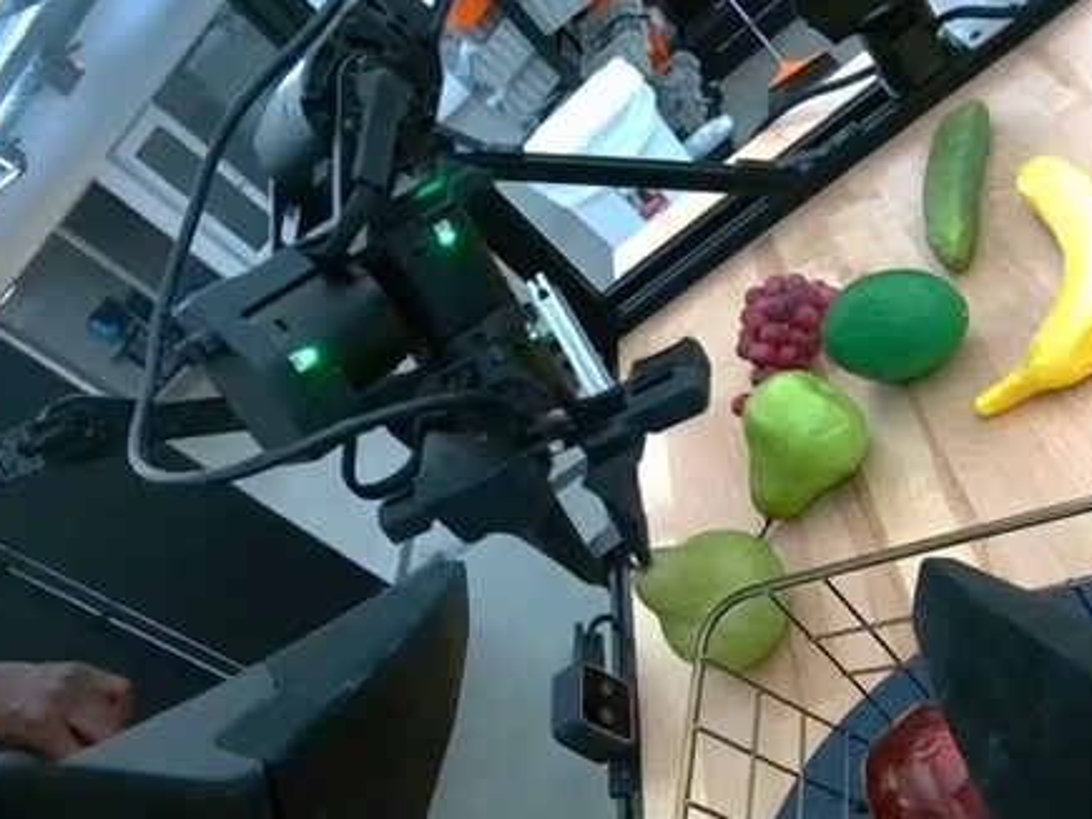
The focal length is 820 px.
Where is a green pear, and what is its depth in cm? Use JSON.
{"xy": [804, 430], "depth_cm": 47.0}
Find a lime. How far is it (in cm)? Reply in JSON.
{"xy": [894, 325], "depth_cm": 47.4}
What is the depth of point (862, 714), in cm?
40.3
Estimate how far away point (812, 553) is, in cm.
48.5
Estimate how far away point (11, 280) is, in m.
4.62
